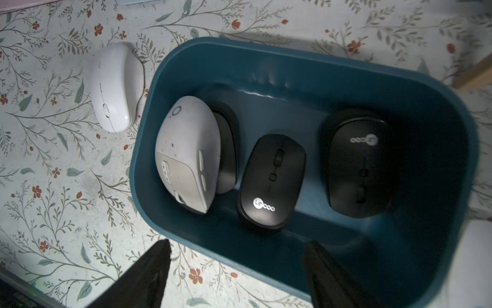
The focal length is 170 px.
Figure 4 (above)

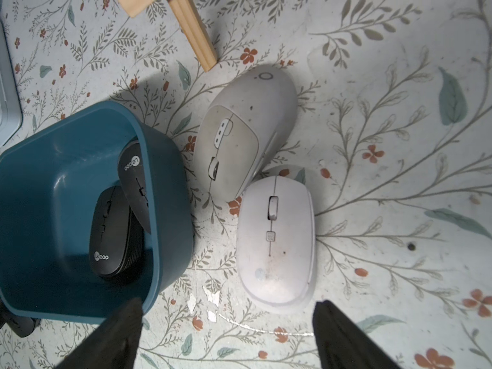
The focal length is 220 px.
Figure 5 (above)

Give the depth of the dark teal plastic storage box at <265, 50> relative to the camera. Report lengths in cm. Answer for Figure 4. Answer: It's 13.4 centimeters away.
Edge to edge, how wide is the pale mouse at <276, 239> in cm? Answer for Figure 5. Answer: Somewhere near 5.6 centimeters.
